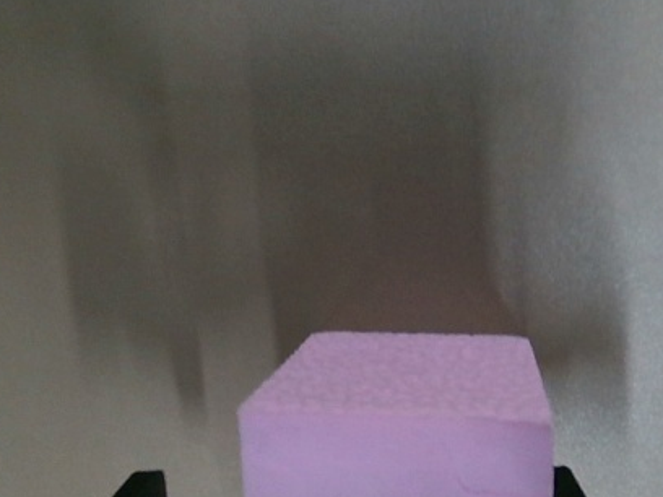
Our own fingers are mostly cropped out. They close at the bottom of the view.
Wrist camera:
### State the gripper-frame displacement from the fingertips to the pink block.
Right by 1.1 cm; up by 2.5 cm; back by 4.6 cm

